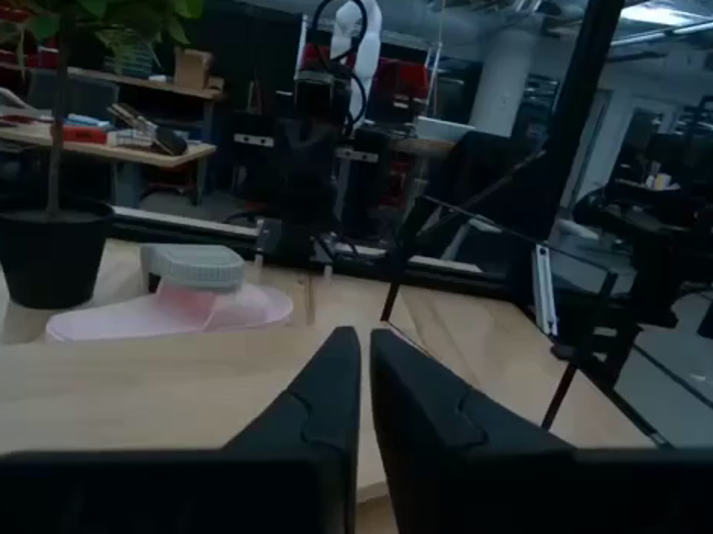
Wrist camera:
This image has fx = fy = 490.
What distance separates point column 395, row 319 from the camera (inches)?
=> 26 in.
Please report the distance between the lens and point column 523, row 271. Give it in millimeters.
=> 837 mm.
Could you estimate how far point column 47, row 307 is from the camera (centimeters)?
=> 50 cm.
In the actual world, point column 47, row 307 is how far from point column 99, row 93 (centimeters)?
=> 276 cm.
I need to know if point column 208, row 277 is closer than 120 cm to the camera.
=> Yes.
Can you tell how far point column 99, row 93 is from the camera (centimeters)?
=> 276 cm.
